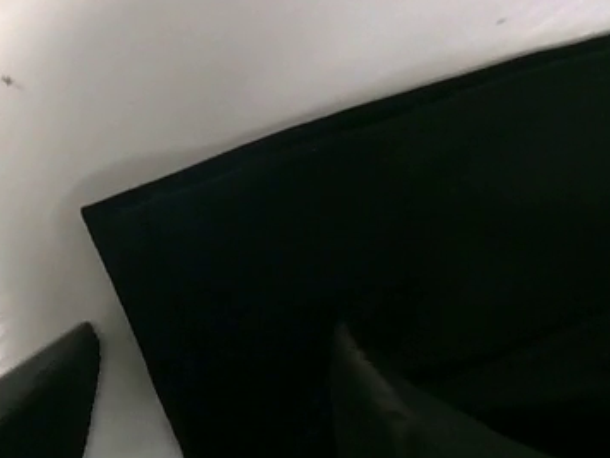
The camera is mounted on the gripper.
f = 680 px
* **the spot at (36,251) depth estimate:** 14.3 cm
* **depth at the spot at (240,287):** 15.0 cm
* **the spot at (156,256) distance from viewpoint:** 14.6 cm
